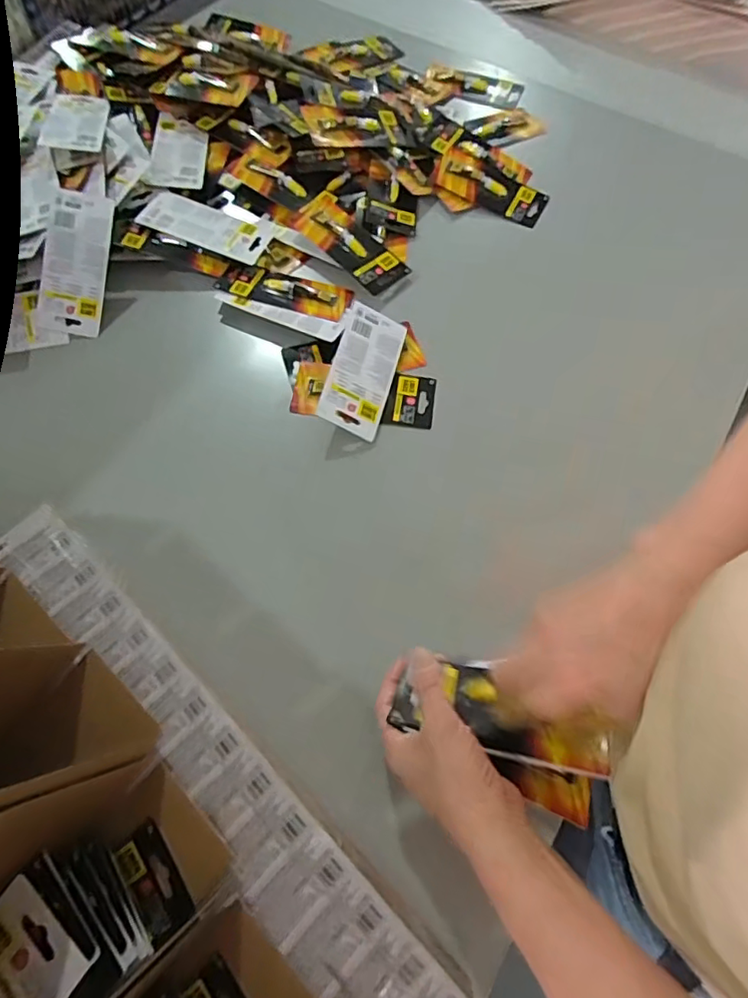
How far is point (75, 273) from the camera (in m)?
0.623
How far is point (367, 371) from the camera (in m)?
0.599
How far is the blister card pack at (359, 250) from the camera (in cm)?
68.6
